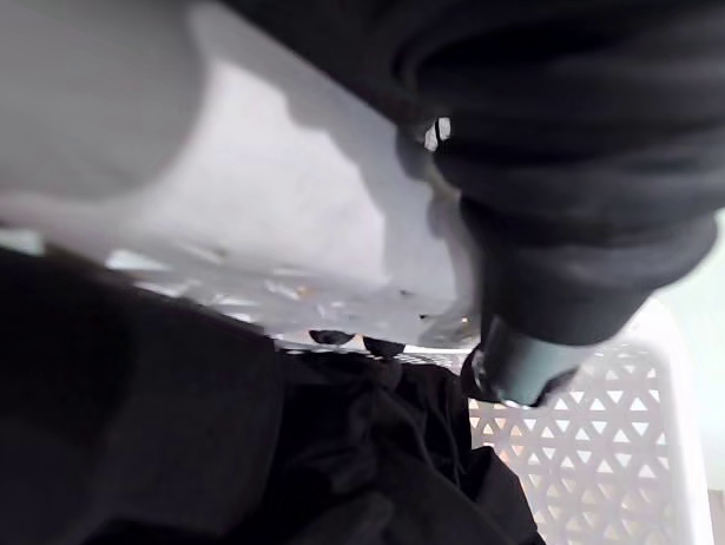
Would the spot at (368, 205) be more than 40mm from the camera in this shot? Yes
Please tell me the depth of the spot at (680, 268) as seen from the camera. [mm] 61
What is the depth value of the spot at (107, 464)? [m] 0.074
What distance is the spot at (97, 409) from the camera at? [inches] 2.9
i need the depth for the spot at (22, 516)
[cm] 6.3
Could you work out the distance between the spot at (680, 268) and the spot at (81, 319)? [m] 0.116
